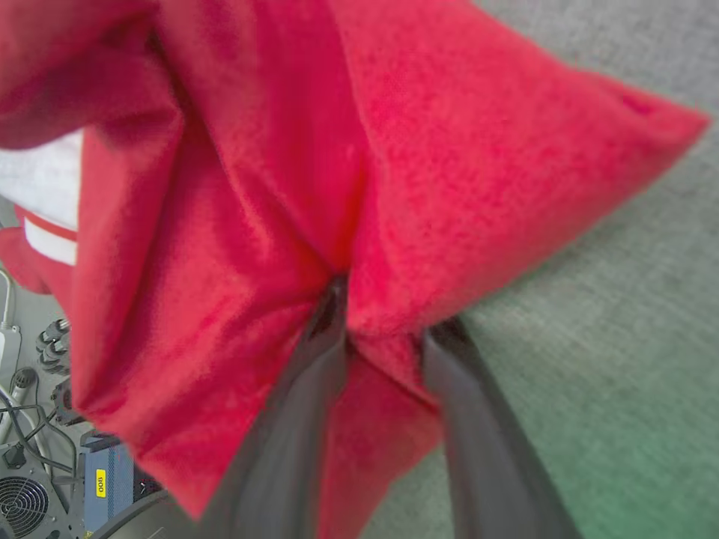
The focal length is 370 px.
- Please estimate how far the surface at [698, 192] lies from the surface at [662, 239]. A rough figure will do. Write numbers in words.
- one centimetre
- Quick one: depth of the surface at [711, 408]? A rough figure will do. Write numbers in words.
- six centimetres
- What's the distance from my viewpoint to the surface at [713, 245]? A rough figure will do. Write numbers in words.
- six centimetres
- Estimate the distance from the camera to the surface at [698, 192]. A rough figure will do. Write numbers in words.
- six centimetres
